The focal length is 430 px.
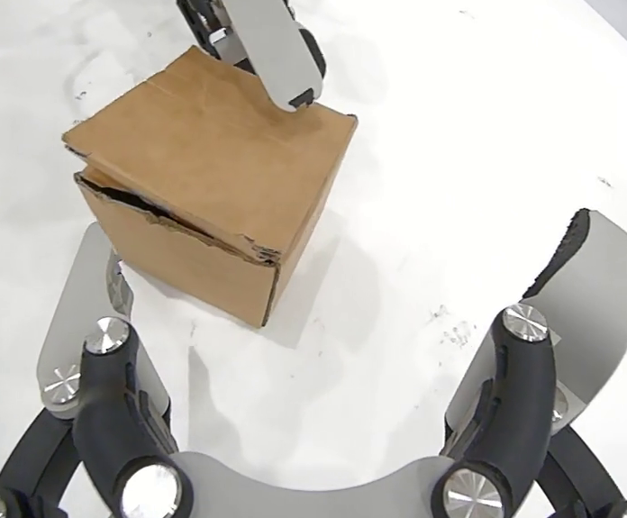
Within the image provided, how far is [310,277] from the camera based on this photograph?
9.55 inches

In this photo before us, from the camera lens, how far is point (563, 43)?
347 mm

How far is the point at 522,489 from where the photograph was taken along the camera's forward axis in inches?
2.52

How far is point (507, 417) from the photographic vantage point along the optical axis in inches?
2.71

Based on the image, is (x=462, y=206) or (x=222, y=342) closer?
(x=222, y=342)

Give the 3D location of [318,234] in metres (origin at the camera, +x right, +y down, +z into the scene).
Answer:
(-0.001, -0.013, 0.252)

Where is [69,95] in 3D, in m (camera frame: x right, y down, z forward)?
(-0.150, -0.099, 0.263)

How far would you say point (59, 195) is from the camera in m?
0.240

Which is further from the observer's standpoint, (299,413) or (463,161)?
(463,161)

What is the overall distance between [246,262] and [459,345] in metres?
0.138

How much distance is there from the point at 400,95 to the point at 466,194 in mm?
85

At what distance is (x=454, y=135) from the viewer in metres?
0.293

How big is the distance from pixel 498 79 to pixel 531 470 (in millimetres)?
322

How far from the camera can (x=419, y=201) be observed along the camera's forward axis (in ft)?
0.885

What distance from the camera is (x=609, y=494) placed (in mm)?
79

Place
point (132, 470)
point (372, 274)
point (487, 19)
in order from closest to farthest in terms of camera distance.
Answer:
point (132, 470)
point (372, 274)
point (487, 19)

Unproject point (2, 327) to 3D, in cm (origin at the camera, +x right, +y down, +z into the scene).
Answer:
(-14.5, 3.1, 21.4)

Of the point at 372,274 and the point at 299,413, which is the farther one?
the point at 372,274

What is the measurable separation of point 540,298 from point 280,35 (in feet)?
0.403

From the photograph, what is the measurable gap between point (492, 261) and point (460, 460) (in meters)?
0.214

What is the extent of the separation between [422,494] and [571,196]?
0.283 m

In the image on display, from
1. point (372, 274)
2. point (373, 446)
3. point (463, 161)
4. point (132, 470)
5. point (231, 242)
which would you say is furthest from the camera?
point (463, 161)

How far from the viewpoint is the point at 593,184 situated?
0.966ft
